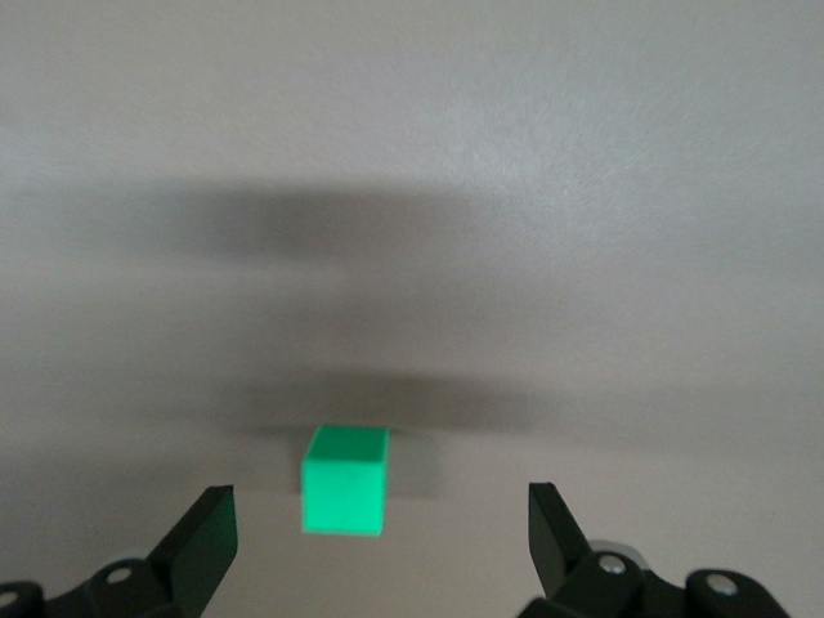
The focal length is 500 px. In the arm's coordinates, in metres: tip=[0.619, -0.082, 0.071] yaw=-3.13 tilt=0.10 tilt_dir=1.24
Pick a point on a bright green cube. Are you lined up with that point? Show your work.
Bright green cube: at (348, 457)
Going straight down, the gripper lands at: (396, 404)
Offset right in the picture ≈ -0.020 m
Offset up in the picture ≈ -0.014 m
Picture right, in the arm's axes = (cos(yaw), sin(yaw)) = (cos(-3.13), sin(-3.13)) = (-1.000, -0.012)
Picture up, in the arm's axes = (-sin(yaw), cos(yaw)) = (0.012, -1.000)
Move = offset right × picture right + offset up × picture up = -0.020 × (-1.000, -0.012) + (-0.014) × (0.012, -1.000) = (0.020, 0.014) m
New position = tip + move = (0.619, -0.082) + (0.020, 0.014) = (0.639, -0.068) m
Length of the move = √(0.020² + 0.014²) = 0.024 m
Lined up (within 0.02 m)? 0.024 ≥ 0.02, so no
